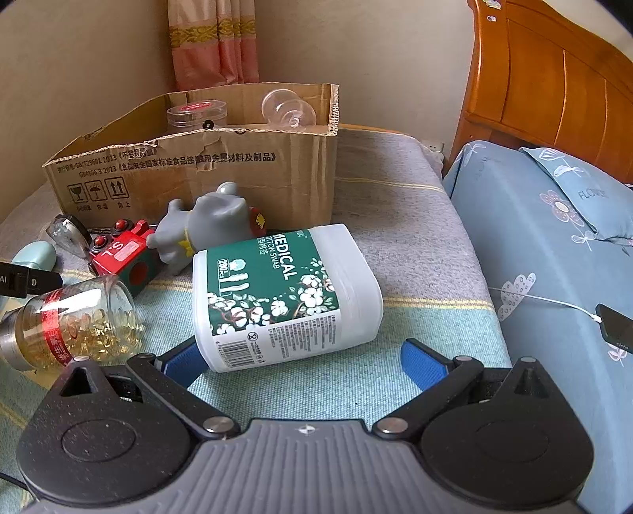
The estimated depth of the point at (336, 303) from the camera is 12.2 centimetres.
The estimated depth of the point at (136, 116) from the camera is 28.4 centimetres.
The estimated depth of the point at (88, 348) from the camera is 11.6 centimetres.
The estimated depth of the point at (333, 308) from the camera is 12.1 centimetres.
